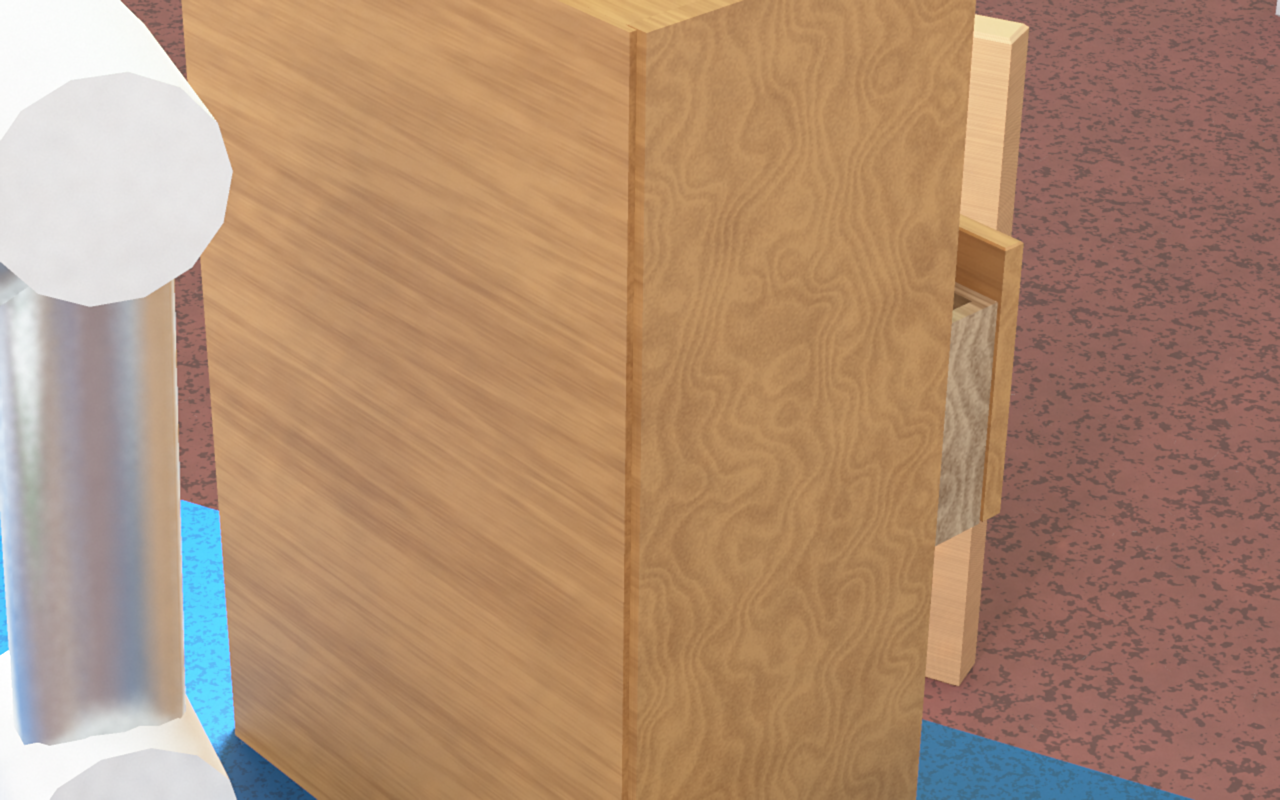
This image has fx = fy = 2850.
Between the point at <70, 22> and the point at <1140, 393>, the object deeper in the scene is the point at <1140, 393>.
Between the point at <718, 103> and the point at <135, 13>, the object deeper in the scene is the point at <135, 13>.
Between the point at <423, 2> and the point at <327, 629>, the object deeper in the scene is the point at <327, 629>.
